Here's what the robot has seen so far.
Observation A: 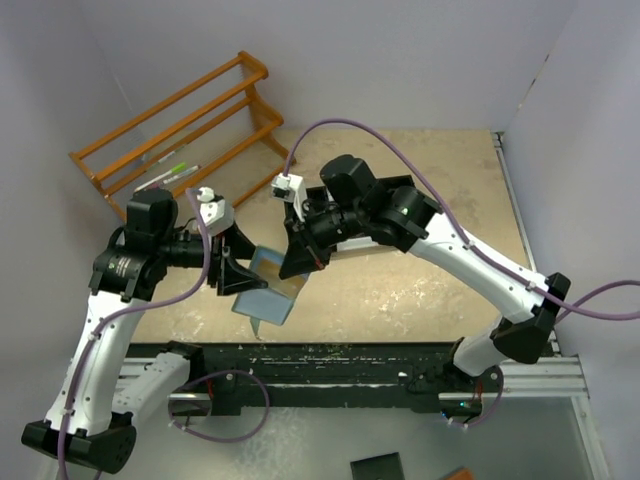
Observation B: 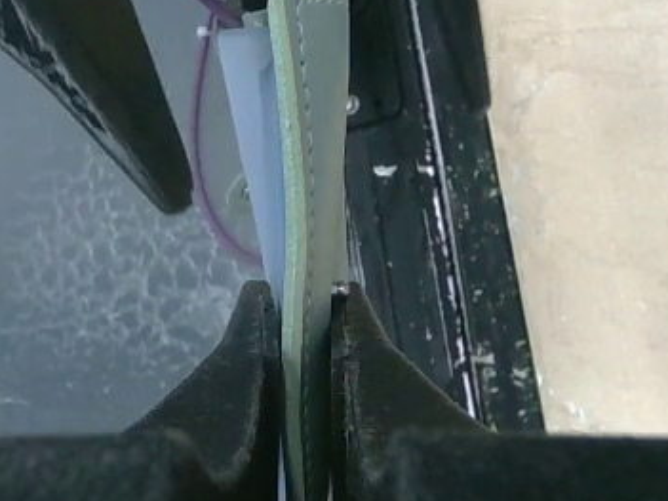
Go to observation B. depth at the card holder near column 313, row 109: 11 cm
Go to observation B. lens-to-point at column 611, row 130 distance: 42 cm
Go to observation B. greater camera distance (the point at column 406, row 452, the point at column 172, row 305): the point at column 172, row 305
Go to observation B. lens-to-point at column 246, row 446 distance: 7 cm
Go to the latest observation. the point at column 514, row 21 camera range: 45 cm
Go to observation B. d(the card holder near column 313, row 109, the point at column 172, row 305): 47 cm
